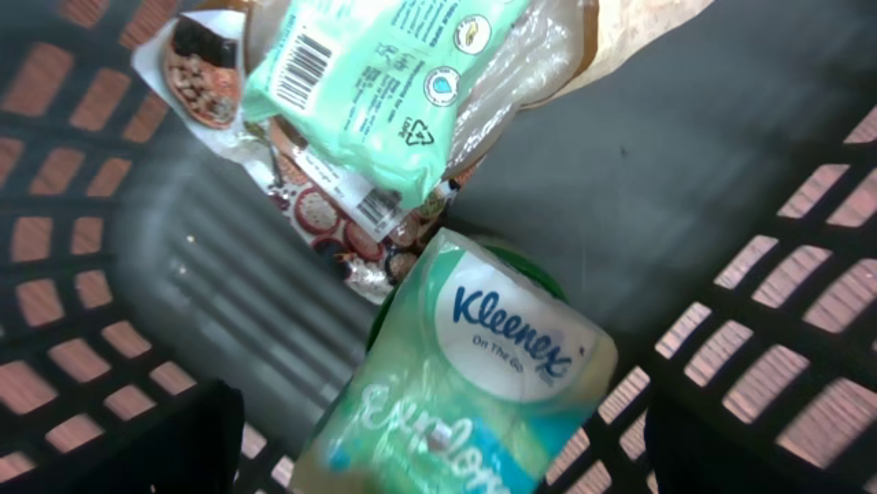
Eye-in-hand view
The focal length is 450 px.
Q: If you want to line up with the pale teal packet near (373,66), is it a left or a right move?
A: Left.
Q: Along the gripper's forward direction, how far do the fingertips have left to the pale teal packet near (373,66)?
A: 97 mm.
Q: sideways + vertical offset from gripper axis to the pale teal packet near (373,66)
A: Left by 23 mm / up by 61 mm.
